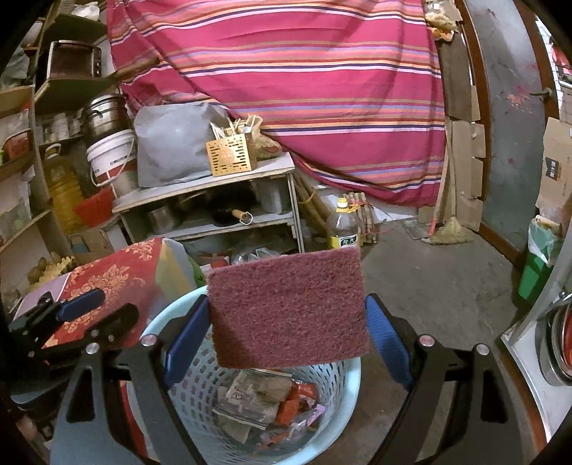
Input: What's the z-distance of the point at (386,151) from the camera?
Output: ~102.5 cm
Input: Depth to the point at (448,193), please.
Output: ~108.9 cm
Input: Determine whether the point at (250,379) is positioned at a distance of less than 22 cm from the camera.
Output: no
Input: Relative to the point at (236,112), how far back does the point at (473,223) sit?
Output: ~13.8 cm
